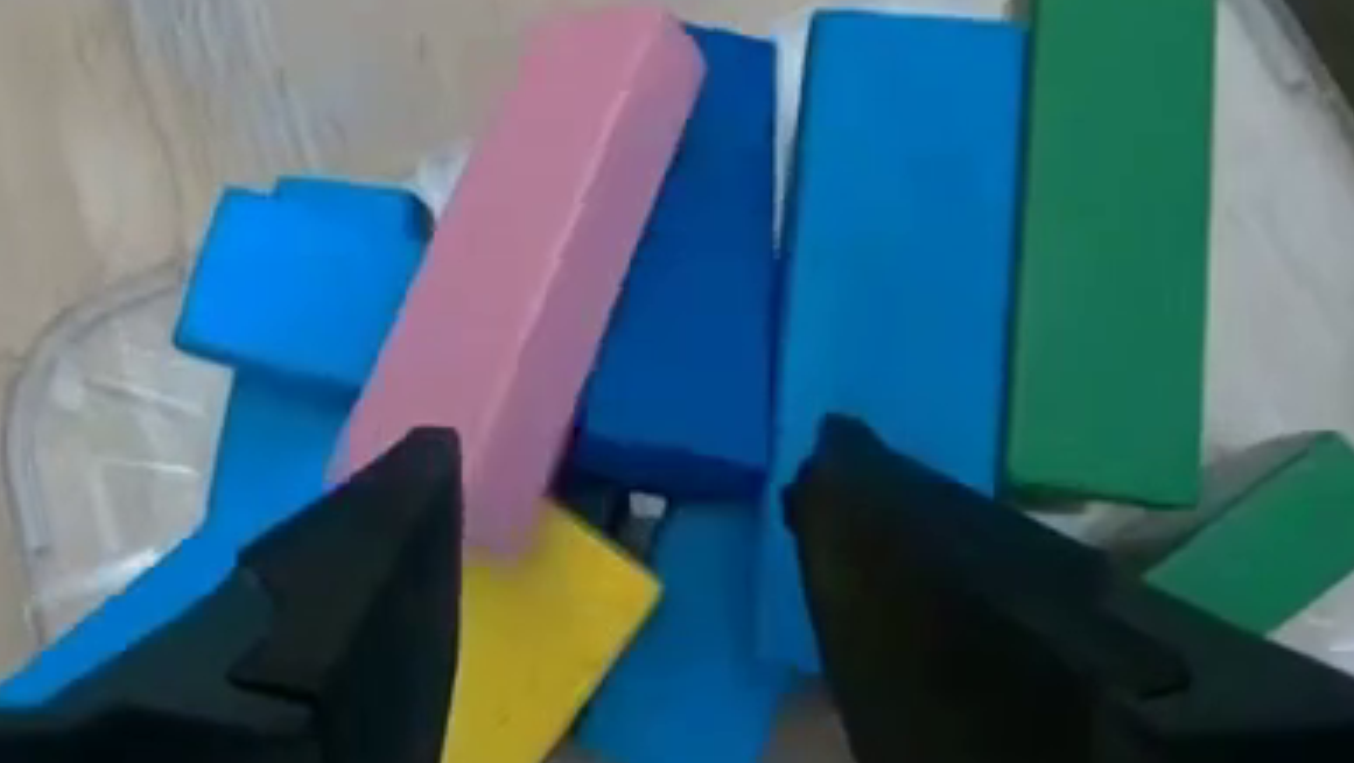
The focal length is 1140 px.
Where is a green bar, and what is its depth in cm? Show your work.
Position in the image: (1110, 218)
Endpoints: (1018, 227), (1207, 236)
Size in the image = √((1207 − 1018)² + (236 − 227)²) = 189 px
True size ≈ 2.5 cm
Distance = focal length × true size ÷ size in the image = 1140 × 2.5 ÷ 189 = 15.1 cm
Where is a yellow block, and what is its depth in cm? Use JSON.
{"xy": [537, 659], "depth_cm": 15.0}
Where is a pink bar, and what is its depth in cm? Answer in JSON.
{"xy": [526, 271], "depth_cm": 14.5}
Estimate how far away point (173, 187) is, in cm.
21.2
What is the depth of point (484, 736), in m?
0.149
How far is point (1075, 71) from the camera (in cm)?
15.9
